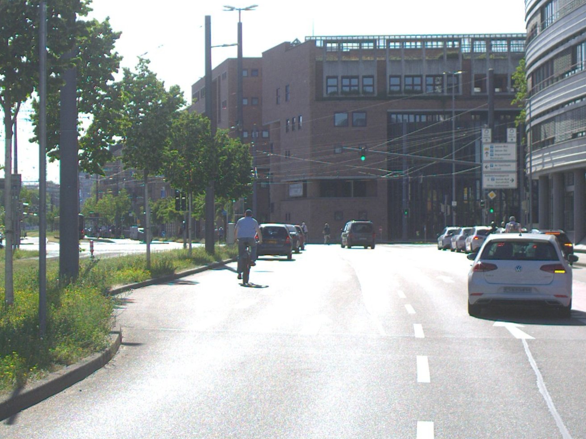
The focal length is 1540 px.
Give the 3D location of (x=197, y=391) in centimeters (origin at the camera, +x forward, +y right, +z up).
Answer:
(1352, -84, -151)

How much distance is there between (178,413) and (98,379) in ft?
7.90

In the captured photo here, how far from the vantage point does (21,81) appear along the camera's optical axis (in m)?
21.9

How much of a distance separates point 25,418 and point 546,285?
1537 cm

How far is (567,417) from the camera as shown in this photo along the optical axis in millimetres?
12151

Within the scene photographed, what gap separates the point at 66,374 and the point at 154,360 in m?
2.88

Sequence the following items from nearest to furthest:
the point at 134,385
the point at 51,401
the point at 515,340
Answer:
the point at 51,401 < the point at 134,385 < the point at 515,340

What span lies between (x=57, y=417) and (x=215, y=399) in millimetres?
1741

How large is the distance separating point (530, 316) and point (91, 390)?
14.2m

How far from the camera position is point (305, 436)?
34.9ft

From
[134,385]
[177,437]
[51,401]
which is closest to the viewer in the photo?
[177,437]

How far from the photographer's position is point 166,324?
2162 centimetres

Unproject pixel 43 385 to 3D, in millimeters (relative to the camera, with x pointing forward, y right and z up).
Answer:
(12434, -2032, -1346)

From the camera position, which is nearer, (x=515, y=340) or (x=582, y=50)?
(x=515, y=340)

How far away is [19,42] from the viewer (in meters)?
21.6

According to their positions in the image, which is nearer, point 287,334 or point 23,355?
point 23,355

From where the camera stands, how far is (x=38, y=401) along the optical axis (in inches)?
464

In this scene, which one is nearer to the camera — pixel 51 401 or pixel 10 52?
pixel 51 401

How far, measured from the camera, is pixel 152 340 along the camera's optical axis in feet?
61.9

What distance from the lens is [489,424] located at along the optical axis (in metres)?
11.8

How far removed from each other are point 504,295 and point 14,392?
586 inches

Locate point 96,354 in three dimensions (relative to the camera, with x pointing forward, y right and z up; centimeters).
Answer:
(1513, -194, -133)

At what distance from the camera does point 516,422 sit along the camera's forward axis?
1176 cm
